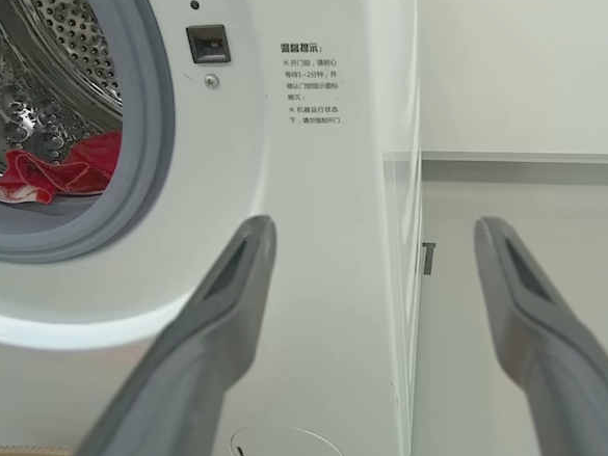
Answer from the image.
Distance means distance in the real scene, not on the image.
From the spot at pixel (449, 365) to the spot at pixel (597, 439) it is 0.603 m.
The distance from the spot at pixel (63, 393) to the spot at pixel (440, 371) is 0.401 m.
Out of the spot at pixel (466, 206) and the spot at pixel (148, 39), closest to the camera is the spot at pixel (148, 39).
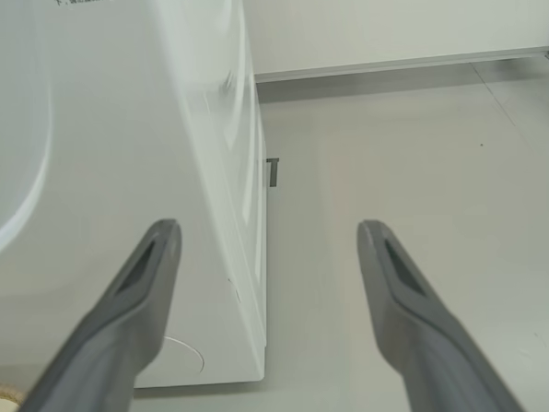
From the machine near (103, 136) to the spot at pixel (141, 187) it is 0.042 m.
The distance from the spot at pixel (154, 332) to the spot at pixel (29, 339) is 0.382 m.
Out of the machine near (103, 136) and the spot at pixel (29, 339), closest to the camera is the machine near (103, 136).
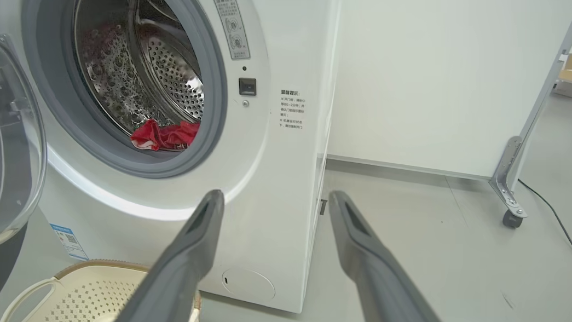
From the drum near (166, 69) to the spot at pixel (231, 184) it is 0.480 m.
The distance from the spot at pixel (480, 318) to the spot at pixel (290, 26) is 0.672 m.
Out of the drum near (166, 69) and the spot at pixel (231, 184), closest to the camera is the spot at pixel (231, 184).
